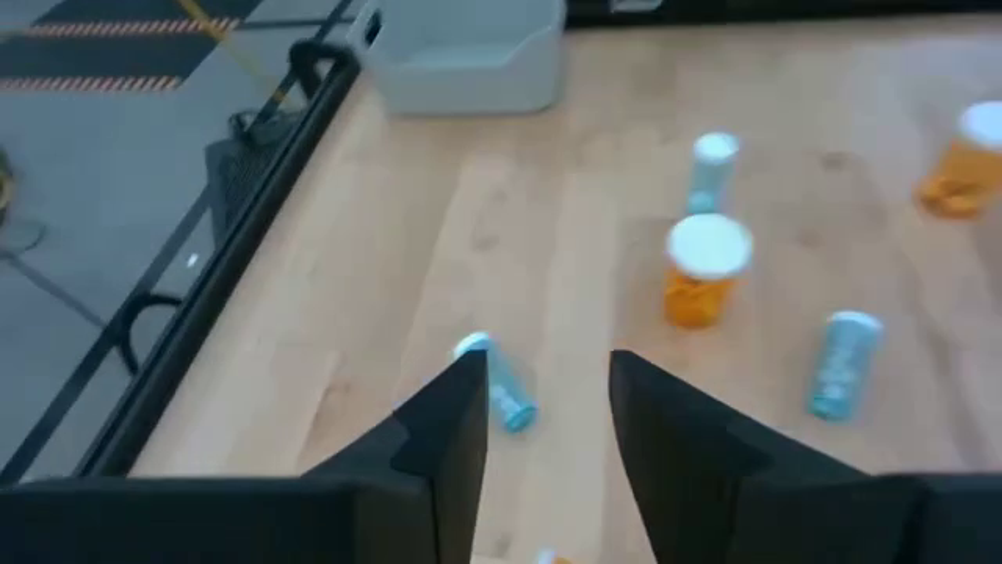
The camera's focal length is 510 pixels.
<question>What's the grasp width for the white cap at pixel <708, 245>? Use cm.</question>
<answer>4.7</answer>
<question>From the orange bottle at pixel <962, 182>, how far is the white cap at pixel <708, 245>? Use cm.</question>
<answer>20.3</answer>
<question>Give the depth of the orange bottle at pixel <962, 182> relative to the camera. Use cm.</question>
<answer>33.8</answer>
